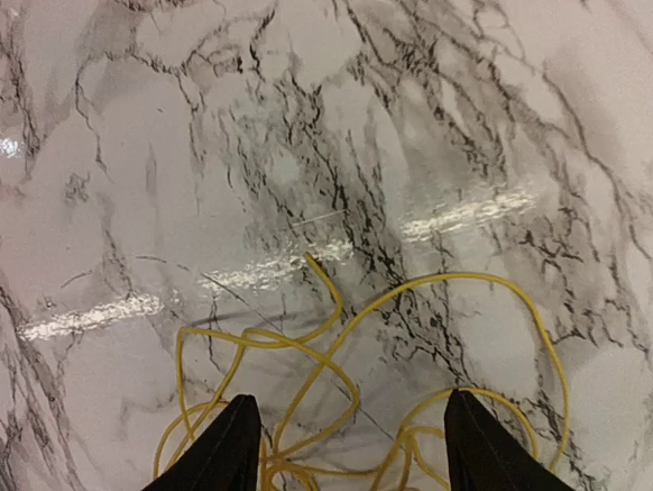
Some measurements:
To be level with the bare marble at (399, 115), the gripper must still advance 7.3 cm.
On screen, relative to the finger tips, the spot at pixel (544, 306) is higher.
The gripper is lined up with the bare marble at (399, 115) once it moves 1.7 cm to the right and 6.2 cm up.
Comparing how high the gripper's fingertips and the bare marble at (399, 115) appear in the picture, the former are lower.
